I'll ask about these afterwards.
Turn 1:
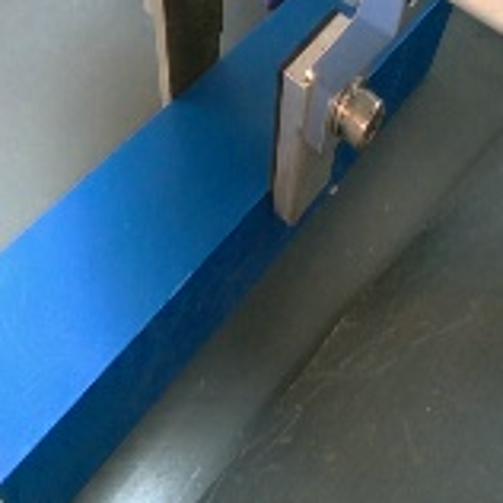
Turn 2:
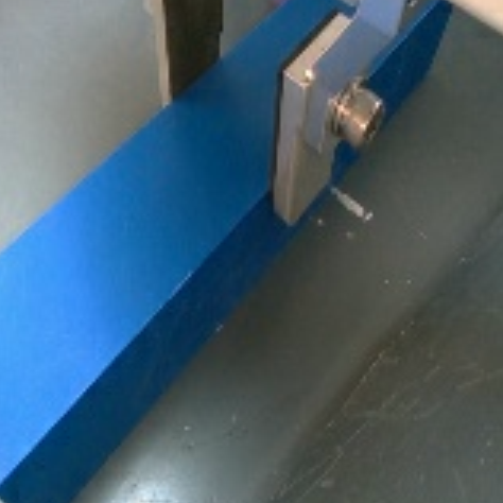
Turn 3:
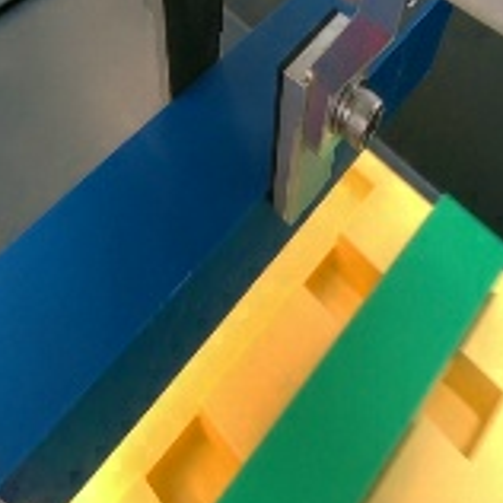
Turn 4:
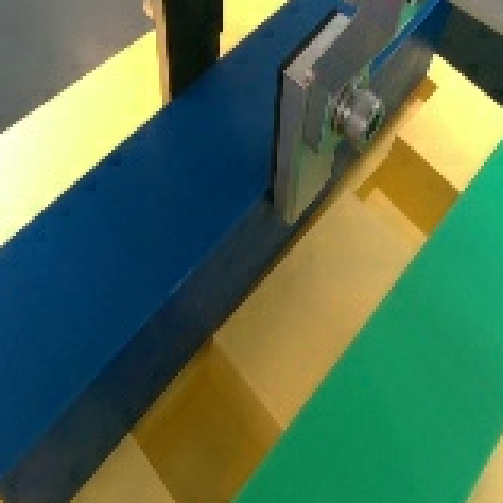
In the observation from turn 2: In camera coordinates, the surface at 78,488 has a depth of 0.129 m.
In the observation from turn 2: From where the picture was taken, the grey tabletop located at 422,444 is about 0.120 m away.
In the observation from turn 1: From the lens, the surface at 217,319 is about 0.149 m away.
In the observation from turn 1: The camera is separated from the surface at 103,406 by 0.116 m.
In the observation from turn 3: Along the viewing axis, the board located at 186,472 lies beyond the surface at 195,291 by 0.105 m.
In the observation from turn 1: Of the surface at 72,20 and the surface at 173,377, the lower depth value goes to the surface at 173,377.
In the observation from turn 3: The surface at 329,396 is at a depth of 0.199 m.
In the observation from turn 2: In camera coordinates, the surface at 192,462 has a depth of 0.140 m.
